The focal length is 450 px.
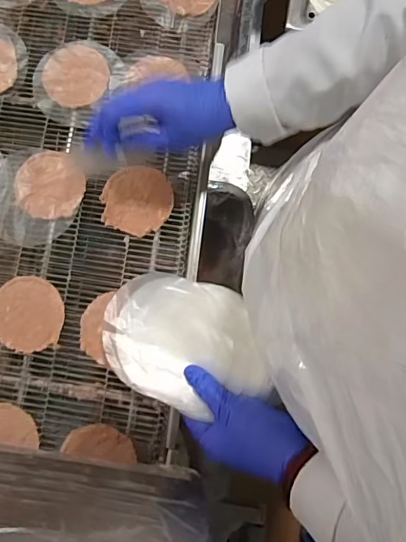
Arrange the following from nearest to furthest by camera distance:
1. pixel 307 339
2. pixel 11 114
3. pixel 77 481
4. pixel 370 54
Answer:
pixel 307 339
pixel 370 54
pixel 77 481
pixel 11 114

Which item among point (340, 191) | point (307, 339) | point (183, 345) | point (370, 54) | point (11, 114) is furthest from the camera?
point (11, 114)

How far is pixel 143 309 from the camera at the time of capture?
0.488m

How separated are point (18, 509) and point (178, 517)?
12.5cm

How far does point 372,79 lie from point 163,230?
284mm

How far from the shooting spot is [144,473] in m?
0.467

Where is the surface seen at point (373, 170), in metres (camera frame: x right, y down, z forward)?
(0.069, -0.043, 0.188)

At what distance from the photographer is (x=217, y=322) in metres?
0.469

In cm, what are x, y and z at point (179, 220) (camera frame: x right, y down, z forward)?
(-3.0, -6.5, 55.2)

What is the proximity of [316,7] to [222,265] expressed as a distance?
20.53 inches

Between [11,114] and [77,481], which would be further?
[11,114]

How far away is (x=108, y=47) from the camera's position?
21.88 inches

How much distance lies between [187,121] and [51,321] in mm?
283

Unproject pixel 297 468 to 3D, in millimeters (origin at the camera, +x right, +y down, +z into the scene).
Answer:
(77, 160, 424)

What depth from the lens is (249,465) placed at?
1.458 ft

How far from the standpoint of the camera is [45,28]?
21.72 inches

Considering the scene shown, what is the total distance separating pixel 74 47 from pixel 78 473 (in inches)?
19.49

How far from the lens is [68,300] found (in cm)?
53.9

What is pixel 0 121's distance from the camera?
54.2cm

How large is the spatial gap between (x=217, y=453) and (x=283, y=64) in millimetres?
360

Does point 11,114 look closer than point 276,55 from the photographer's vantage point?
No

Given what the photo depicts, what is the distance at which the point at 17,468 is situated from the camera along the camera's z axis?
0.429 m

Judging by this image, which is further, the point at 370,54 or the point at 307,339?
the point at 370,54
